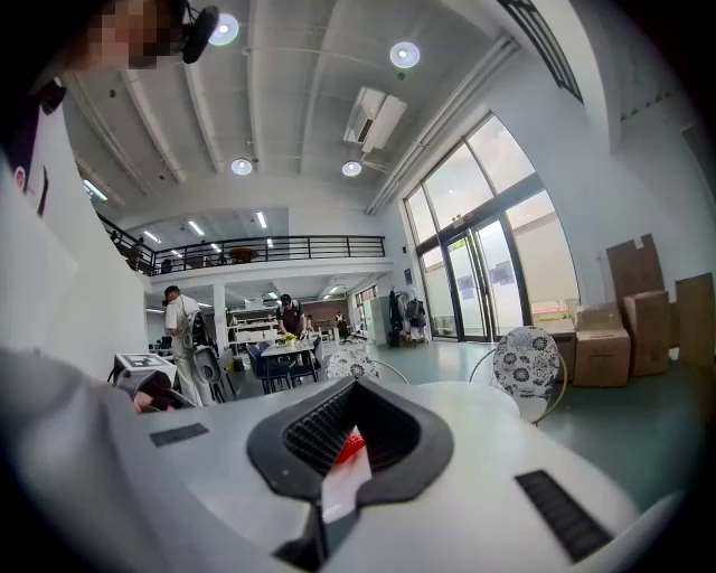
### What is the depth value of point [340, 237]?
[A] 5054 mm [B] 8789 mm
[A]

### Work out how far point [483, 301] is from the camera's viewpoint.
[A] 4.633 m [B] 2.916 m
[B]

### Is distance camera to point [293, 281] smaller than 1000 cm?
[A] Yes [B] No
[A]

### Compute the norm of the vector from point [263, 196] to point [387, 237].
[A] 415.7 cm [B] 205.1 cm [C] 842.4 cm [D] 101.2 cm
[A]

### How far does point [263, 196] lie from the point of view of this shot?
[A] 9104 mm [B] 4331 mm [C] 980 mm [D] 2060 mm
[B]

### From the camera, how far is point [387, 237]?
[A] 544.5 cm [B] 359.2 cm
[A]

